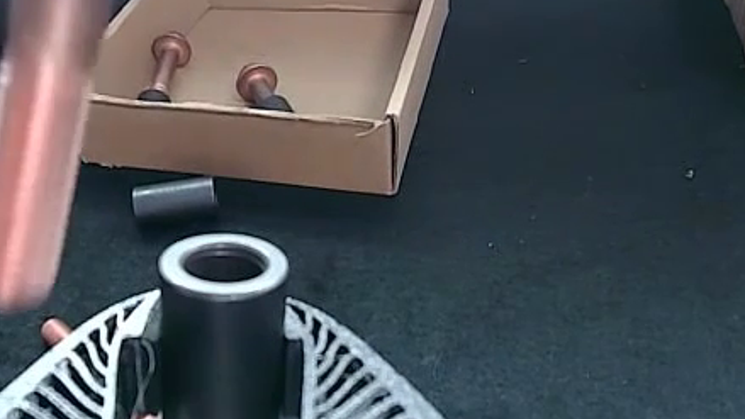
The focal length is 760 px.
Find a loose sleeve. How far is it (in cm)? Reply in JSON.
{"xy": [172, 197], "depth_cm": 32.1}
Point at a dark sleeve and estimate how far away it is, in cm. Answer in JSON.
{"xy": [221, 363], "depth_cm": 11.4}
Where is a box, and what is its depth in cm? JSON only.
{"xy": [387, 141], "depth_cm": 30.2}
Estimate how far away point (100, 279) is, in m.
0.310
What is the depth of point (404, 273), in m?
0.289
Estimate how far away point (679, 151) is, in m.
0.318
